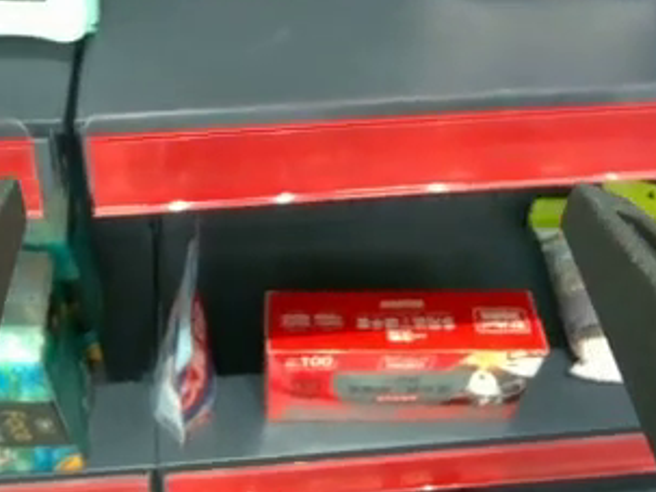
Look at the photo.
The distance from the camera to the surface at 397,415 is 68.7 centimeters.
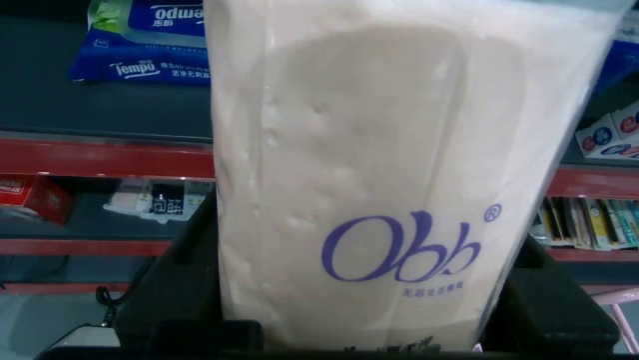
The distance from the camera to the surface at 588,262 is 86.8 centimeters.
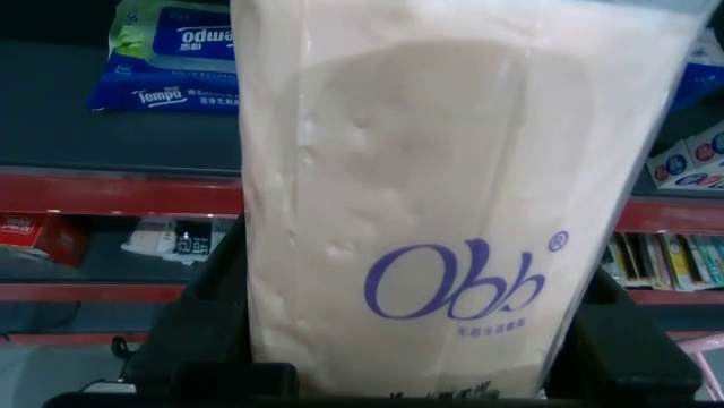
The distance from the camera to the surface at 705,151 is 34.4 centimeters.
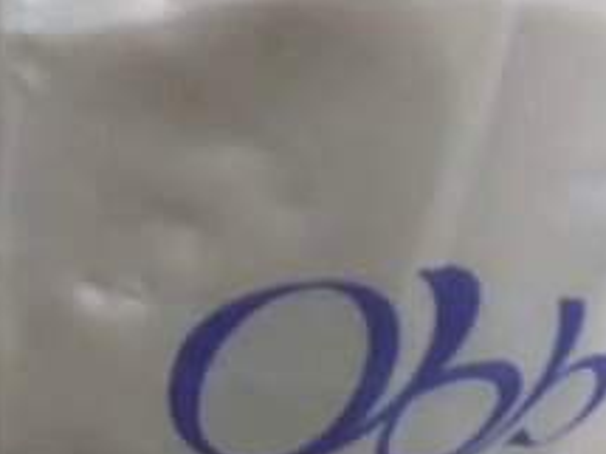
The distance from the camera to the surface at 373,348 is 6.7 centimeters.
